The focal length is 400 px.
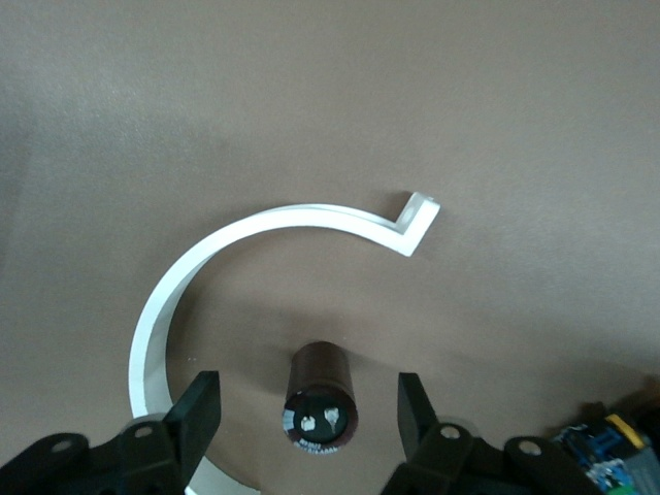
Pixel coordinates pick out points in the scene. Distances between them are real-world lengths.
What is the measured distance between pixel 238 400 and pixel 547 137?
0.632ft

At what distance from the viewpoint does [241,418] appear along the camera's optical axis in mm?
199

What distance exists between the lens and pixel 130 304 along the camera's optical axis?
0.19m

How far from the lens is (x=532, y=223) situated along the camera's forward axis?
0.19m

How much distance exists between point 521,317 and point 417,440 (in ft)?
0.34

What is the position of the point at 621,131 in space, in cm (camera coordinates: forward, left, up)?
(18.2, -13.3, 5.5)

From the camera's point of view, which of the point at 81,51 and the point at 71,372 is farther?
the point at 71,372

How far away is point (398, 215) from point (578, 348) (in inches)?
4.46

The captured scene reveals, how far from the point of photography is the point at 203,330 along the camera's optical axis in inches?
7.53

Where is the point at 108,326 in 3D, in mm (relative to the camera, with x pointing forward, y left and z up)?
(190, 108, -36)

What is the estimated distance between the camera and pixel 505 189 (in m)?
0.18

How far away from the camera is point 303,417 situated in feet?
0.50

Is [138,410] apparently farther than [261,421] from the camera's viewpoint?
No

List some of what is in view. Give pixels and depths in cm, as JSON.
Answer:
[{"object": "white curved clip", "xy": [184, 270], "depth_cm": 16.2}, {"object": "capacitor", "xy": [321, 403], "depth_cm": 15.2}]

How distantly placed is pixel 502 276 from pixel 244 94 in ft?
0.48

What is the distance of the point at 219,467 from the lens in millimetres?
203

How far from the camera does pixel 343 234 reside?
0.612 feet
